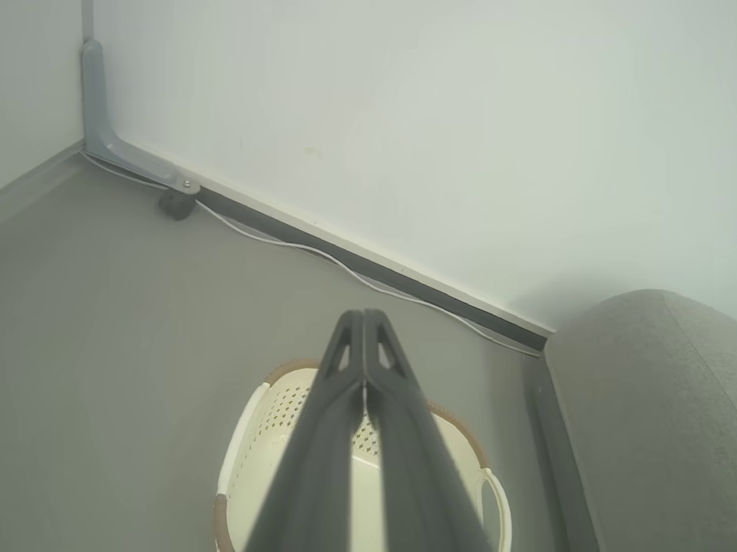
Question: camera to the spot at pixel (578, 434) distance pls
Answer: ~58.2 centimeters

Question: What's the depth of the spot at pixel (568, 438) in this frame?
Answer: ~59.9 centimeters

Question: Say the depth of the spot at pixel (615, 275).
Answer: ~77.1 centimeters

Question: farther from camera: the spot at pixel (147, 24) or the spot at pixel (604, 514)?
Answer: the spot at pixel (147, 24)

Question: Which is at less depth: the spot at pixel (688, 392) or the spot at pixel (267, 132)?
Answer: the spot at pixel (688, 392)

Question: Taking depth into account, what's the distance between the spot at pixel (688, 392) and the spot at pixel (615, 275)?
Answer: ~35.5 centimeters

